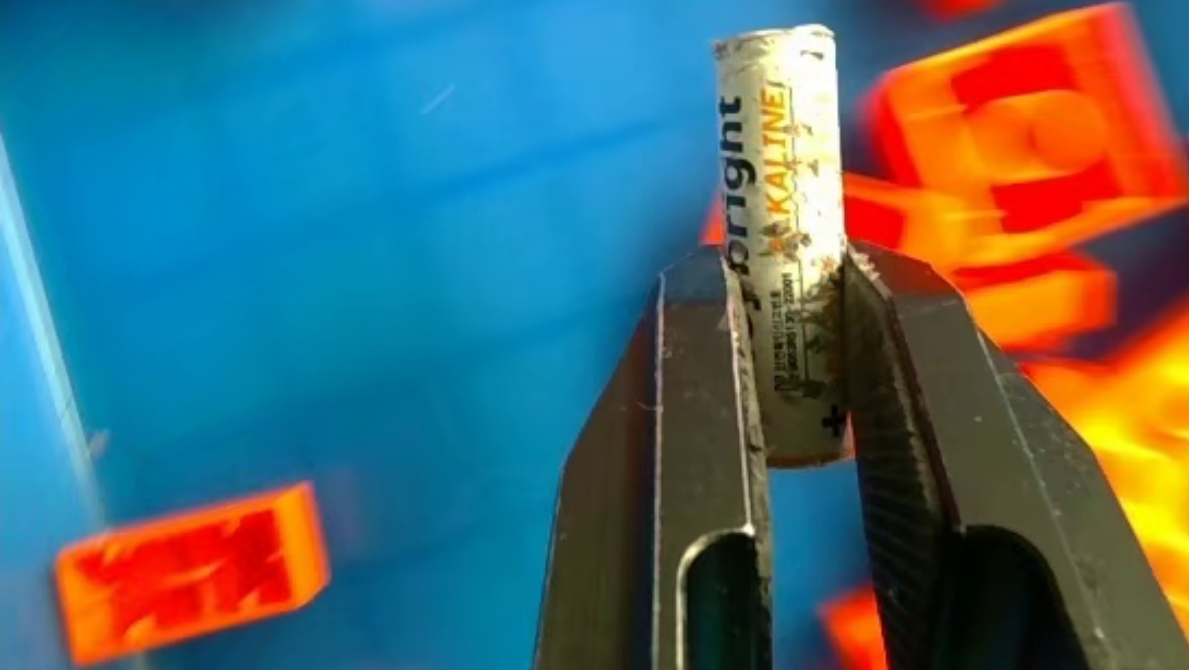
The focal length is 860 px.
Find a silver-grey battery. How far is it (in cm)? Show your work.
Position in the image: (782, 195)
Endpoints: (773, 29), (798, 463)
Size in the image = sqrt((798 - 773)^2 + (463 - 29)^2) = 435 px
Physical size: about 4.7 cm
Depth = focal length * physical size / size in the image = 860 * 4.7 / 435 = 9.3 cm
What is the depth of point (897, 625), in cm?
7.1
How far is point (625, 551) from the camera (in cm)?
6.0
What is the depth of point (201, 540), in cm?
12.9
